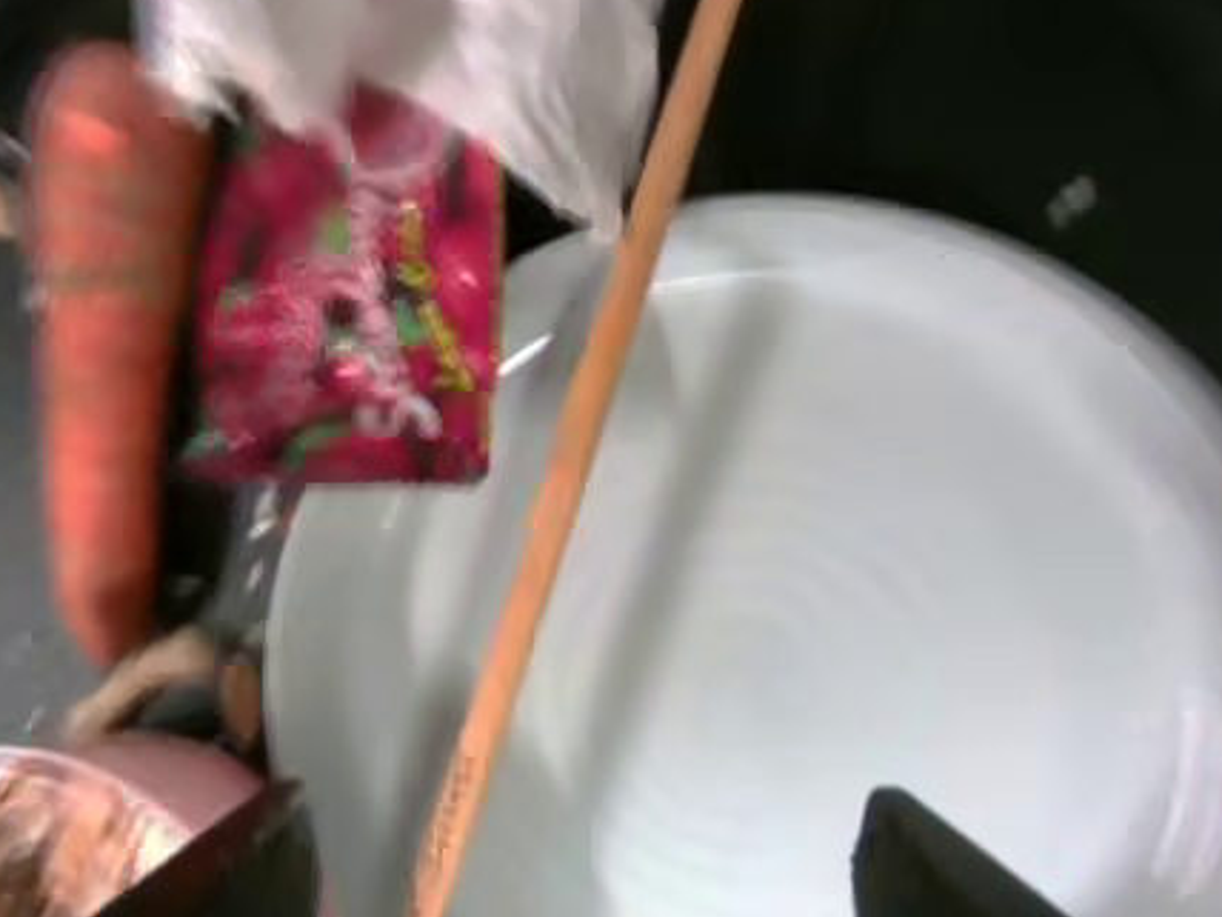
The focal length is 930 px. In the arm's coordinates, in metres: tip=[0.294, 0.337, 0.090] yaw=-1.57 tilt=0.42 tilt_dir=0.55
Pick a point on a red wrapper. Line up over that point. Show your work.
Red wrapper: pixel (338, 295)
Spot straight below the gripper: (679, 633)
Error right in the image ≈ -0.061 m
Error up in the image ≈ 0.065 m
Image right, in the arm's axes = (cos(yaw), sin(yaw)) = (cos(-1.57), sin(-1.57)) = (0.001, -1.000)
Image up, in the arm's axes = (-sin(yaw), cos(yaw)) = (1.000, 0.001)
Move = error right * image right + error up * image up = -0.061 * (0.001, -1.000) + 0.065 * (1.000, 0.001) = (0.065, 0.061) m
Target = tip + move = (0.294, 0.337) + (0.065, 0.061) = (0.359, 0.398) m
Distance to move = sqrt(0.065^2 + 0.061^2) = 0.089 m
Lined up before moving (within 0.02 m)? 0.089 >= 0.02, so no
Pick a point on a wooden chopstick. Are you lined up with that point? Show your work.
Wooden chopstick: pixel (552, 524)
Spot straight below the gripper: (679, 633)
Error right in the image ≈ -0.021 m
Error up in the image ≈ 0.024 m
Image right, in the arm's axes = (cos(yaw), sin(yaw)) = (cos(-1.57), sin(-1.57)) = (0.001, -1.000)
Image up, in the arm's axes = (-sin(yaw), cos(yaw)) = (1.000, 0.001)
Move = error right * image right + error up * image up = -0.021 * (0.001, -1.000) + 0.024 * (1.000, 0.001) = (0.024, 0.021) m
Target = tip + move = (0.294, 0.337) + (0.024, 0.021) = (0.318, 0.358) m
Distance to move = sqrt(0.024^2 + 0.021^2) = 0.032 m
Lined up (within 0.02 m)? 0.032 >= 0.02, so no
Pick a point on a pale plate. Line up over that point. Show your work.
Pale plate: pixel (952, 552)
Spot straight below the gripper: (679, 633)
Error right in the image ≈ 0.050 m
Error up in the image ≈ 0.018 m
Image right, in the arm's axes = (cos(yaw), sin(yaw)) = (cos(-1.57), sin(-1.57)) = (0.001, -1.000)
Image up, in the arm's axes = (-sin(yaw), cos(yaw)) = (1.000, 0.001)
Move = error right * image right + error up * image up = 0.050 * (0.001, -1.000) + 0.018 * (1.000, 0.001) = (0.018, -0.050) m
Target = tip + move = (0.294, 0.337) + (0.018, -0.050) = (0.312, 0.287) m
Distance to move = sqrt(0.018^2 + (-0.050)^2) = 0.053 m
Lined up before moving (within 0.02 m)? 0.053 >= 0.02, so no
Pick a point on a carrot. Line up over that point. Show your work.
Carrot: pixel (107, 352)
Spot straight below the gripper: (679, 633)
Error right in the image ≈ -0.114 m
Error up in the image ≈ 0.055 m
Image right, in the arm's axes = (cos(yaw), sin(yaw)) = (cos(-1.57), sin(-1.57)) = (0.001, -1.000)
Image up, in the arm's axes = (-sin(yaw), cos(yaw)) = (1.000, 0.001)
Move = error right * image right + error up * image up = -0.114 * (0.001, -1.000) + 0.055 * (1.000, 0.001) = (0.055, 0.114) m
Target = tip + move = (0.294, 0.337) + (0.055, 0.114) = (0.349, 0.451) m
Distance to move = sqrt(0.055^2 + 0.114^2) = 0.127 m
Lined up before moving (within 0.02 m)? 0.127 >= 0.02, so no
